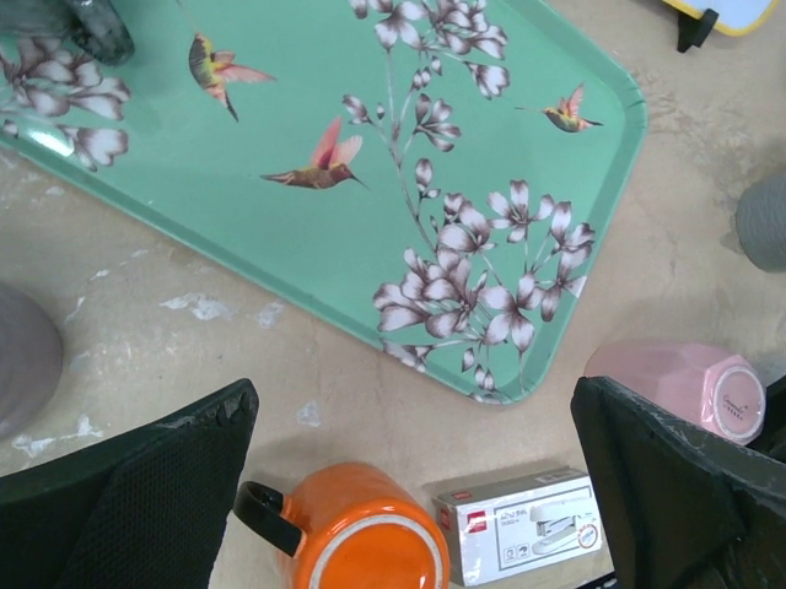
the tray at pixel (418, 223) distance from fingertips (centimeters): 24
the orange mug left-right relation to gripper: left
